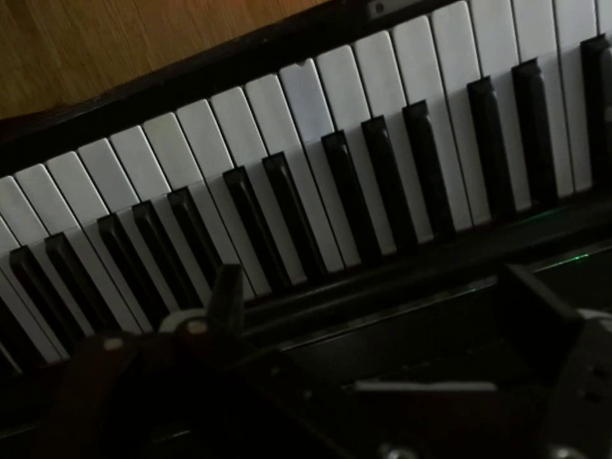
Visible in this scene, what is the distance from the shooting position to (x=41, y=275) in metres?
0.326

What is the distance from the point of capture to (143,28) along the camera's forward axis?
39.70 inches

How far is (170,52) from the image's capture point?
102.6cm

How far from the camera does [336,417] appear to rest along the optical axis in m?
0.079

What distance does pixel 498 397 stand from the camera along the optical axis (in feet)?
0.319

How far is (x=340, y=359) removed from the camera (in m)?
0.316

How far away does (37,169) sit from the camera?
300 mm

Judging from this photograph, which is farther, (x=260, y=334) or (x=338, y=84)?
(x=260, y=334)

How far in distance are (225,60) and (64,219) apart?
156 millimetres

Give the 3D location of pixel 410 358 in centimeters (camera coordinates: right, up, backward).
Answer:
(6.9, -8.6, -31.7)

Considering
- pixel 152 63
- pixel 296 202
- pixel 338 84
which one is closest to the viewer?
pixel 338 84

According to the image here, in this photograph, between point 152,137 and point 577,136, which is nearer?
point 152,137

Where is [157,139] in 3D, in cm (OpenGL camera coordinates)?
(-9.6, 5.8, -29.7)

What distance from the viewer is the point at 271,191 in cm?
31.4

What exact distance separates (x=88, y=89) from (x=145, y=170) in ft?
2.951

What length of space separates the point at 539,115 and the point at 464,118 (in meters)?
0.044

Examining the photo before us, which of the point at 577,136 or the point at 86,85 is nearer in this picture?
the point at 577,136

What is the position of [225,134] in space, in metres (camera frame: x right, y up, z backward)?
(-0.052, 0.061, -0.298)

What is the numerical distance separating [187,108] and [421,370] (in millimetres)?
230

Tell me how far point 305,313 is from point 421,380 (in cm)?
9.0

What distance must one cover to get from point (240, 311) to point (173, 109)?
0.193 m

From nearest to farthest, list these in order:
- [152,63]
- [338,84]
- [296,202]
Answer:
[338,84], [296,202], [152,63]

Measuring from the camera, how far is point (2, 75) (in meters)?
1.046
